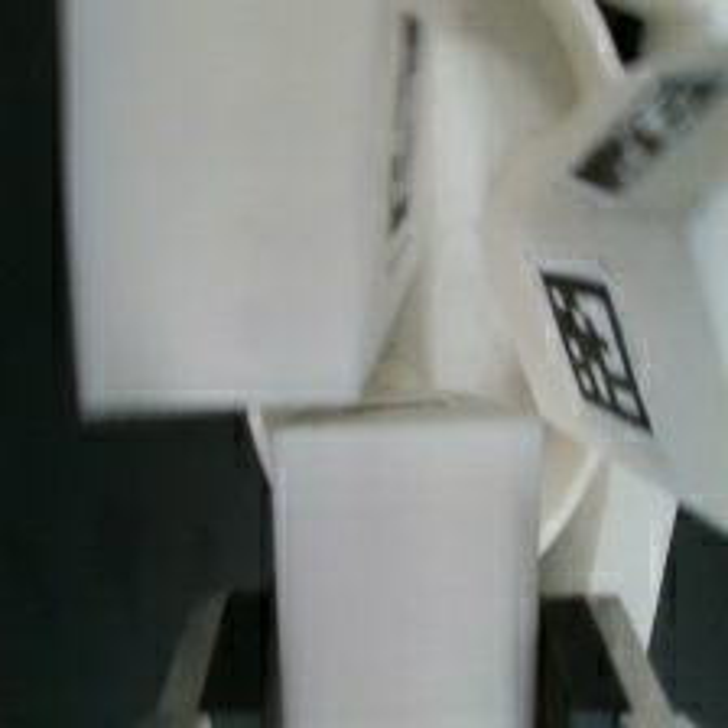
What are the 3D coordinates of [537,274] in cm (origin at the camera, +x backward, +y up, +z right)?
(-10.7, 1.0, 3.5)

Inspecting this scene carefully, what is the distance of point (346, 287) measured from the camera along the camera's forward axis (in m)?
0.063

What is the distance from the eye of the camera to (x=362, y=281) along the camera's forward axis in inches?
2.51

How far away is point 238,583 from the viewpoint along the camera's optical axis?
17.3cm

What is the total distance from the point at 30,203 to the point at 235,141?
0.122 meters

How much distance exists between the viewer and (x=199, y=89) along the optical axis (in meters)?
0.059

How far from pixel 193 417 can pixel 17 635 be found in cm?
7.5

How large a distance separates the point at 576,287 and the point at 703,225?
0.030 m

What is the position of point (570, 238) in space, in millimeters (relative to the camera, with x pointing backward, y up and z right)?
(-91, 12, 35)

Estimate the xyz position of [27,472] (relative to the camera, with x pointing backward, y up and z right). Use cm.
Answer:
(-16.2, -2.0, -10.8)

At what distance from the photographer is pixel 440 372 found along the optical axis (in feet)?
0.501

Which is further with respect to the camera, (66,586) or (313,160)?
(66,586)

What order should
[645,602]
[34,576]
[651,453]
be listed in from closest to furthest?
[651,453]
[645,602]
[34,576]

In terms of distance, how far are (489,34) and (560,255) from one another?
0.058m

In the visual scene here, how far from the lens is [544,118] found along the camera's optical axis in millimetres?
143

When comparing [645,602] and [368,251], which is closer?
[368,251]

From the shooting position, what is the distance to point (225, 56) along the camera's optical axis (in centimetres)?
5.9

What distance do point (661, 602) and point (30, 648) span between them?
216mm

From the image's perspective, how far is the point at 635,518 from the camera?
0.141m

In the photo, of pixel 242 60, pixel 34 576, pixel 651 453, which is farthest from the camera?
pixel 34 576

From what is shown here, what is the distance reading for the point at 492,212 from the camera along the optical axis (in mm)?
130

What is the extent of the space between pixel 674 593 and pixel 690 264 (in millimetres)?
143
